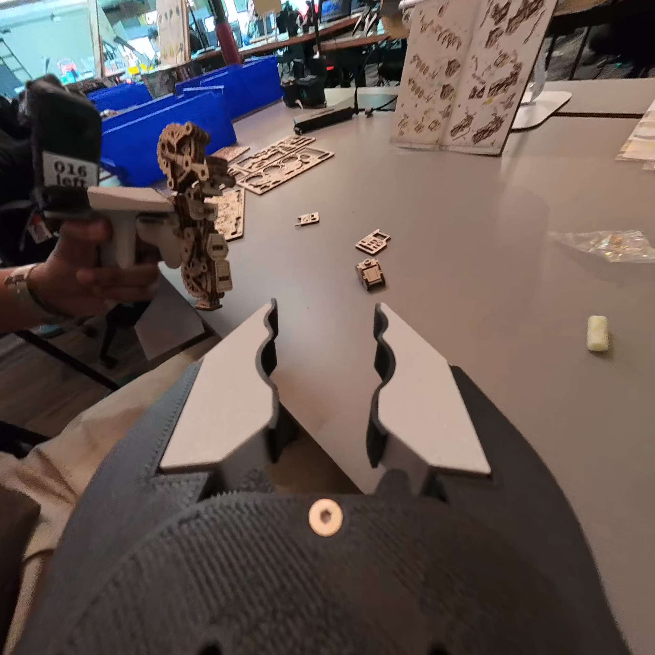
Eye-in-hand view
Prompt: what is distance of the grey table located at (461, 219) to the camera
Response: Around 30.3 cm.

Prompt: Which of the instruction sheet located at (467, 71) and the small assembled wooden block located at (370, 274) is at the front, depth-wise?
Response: The small assembled wooden block is closer to the camera.

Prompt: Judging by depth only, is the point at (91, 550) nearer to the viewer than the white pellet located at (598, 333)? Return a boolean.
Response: True

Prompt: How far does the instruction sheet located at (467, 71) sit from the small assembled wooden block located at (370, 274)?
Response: roughly 35.3 cm

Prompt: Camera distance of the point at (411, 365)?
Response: Close to 9.1 cm.

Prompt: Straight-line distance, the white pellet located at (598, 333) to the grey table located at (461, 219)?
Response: Roughly 17.6 cm.

